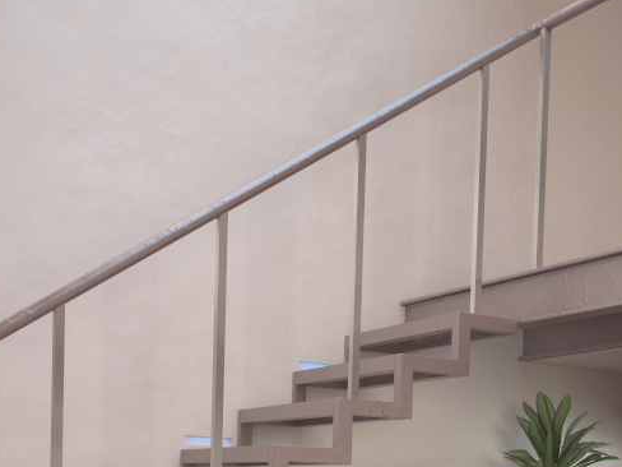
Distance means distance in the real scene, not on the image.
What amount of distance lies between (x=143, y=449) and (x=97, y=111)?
52.7 inches

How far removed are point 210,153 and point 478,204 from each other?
1203 mm

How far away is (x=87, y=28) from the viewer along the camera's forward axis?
5023mm

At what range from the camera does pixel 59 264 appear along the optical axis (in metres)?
4.78

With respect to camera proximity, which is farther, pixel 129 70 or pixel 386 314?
pixel 386 314

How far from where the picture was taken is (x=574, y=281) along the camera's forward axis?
14.4 ft

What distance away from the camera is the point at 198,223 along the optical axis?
4077 mm

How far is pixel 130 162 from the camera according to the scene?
16.4ft

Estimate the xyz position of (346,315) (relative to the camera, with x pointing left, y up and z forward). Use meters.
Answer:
(-0.15, -0.36, 5.33)

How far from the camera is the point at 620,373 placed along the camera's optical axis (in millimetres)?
6002

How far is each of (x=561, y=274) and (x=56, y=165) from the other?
79.1 inches

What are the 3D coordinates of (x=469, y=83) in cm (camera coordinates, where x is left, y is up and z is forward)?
(-76, 69, 586)

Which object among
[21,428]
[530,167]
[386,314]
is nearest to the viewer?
[21,428]

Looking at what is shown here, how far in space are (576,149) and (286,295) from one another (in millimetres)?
1843

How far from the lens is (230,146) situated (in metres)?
5.22

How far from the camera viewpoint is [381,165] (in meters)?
5.55

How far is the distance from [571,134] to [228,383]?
2.29m

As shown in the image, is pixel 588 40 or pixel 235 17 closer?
pixel 235 17

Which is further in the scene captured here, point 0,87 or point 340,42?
point 340,42

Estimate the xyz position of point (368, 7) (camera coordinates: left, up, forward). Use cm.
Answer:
(-27, 97, 566)

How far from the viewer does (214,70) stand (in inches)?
207

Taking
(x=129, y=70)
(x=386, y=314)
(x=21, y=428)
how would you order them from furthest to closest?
(x=386, y=314)
(x=129, y=70)
(x=21, y=428)

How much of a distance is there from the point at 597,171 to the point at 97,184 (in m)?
2.62
